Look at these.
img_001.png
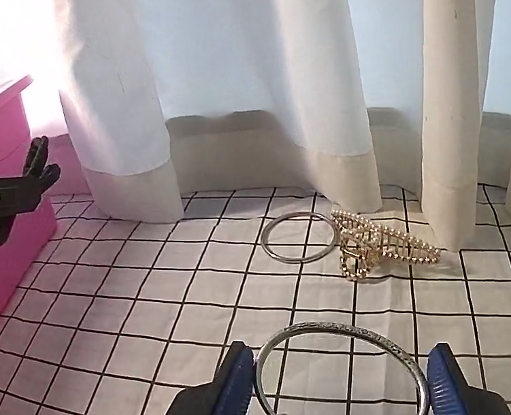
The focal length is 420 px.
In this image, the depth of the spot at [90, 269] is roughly forty centimetres.
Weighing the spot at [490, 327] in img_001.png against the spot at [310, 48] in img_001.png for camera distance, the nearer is the spot at [490, 327] in img_001.png.
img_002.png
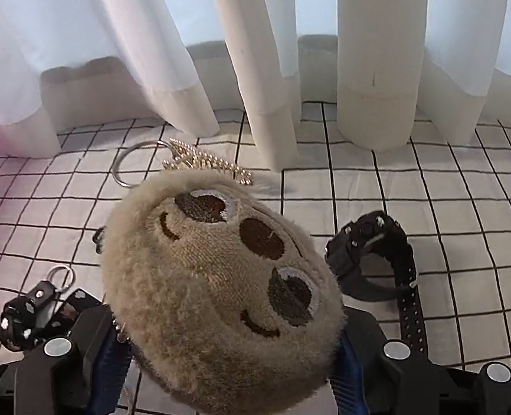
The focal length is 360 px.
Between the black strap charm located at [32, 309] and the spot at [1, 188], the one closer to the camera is the black strap charm located at [32, 309].
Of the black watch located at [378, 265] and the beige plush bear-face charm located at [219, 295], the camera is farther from the black watch.
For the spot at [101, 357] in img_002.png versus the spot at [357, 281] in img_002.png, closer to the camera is the spot at [101, 357] in img_002.png.
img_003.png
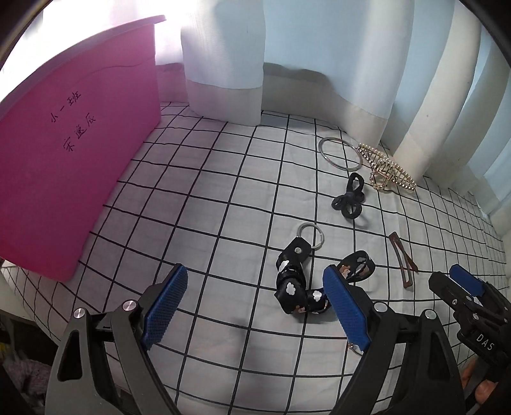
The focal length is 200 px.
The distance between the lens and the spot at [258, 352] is thirteen centimetres.
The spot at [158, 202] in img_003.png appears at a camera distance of twenty centimetres.
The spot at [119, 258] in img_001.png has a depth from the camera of forty-one centimetres.
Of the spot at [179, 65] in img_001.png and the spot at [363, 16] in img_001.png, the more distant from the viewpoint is the spot at [179, 65] in img_001.png.
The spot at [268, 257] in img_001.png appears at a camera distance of thirty-seven centimetres.
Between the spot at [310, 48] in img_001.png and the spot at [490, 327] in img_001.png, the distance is twenty-six centimetres.
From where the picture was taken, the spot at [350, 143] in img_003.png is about twenty-eight centimetres away.
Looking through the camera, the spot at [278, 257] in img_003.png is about seventeen centimetres away.
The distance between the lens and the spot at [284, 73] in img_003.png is twenty-six centimetres.
